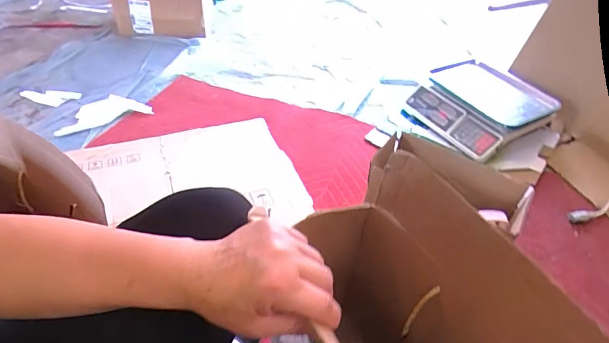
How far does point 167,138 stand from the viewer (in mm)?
1093

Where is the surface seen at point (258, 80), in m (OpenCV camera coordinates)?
(-0.164, -0.327, 1.405)

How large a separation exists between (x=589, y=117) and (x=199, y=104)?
4.206 ft

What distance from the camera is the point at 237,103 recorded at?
4.282ft

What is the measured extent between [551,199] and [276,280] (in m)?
1.02

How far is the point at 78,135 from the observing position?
1.13 meters

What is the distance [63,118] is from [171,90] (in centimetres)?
33.6

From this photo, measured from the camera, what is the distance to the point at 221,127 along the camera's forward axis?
116.9 cm

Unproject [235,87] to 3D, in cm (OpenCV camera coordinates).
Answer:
(-25.1, -30.4, 141.1)

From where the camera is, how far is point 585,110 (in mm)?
1312

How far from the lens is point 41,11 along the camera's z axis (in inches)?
73.06

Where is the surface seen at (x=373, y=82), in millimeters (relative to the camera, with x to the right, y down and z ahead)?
(255, -329, 1449)

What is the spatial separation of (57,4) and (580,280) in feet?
7.79

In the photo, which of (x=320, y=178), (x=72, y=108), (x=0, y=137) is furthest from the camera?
(x=72, y=108)

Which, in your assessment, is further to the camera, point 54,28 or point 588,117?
point 54,28

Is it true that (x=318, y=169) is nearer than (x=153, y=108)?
Yes

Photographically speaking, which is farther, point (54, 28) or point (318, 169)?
point (54, 28)

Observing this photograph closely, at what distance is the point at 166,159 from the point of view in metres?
1.08

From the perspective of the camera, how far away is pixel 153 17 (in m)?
1.61

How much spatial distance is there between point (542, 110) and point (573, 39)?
14.50 inches

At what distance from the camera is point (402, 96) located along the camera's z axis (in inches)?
59.63

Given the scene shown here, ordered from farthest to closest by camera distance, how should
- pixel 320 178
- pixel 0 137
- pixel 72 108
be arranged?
pixel 72 108 → pixel 320 178 → pixel 0 137

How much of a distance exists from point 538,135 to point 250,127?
34.93 inches
